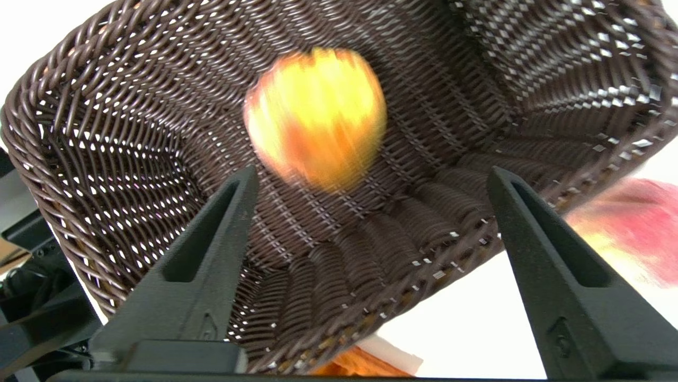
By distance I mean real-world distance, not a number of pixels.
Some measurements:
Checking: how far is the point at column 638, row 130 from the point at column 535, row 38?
9.6 cm
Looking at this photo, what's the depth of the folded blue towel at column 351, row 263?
folded blue towel not found
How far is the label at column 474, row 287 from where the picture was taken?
not in this picture
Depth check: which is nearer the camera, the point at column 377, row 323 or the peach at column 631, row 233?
the point at column 377, row 323
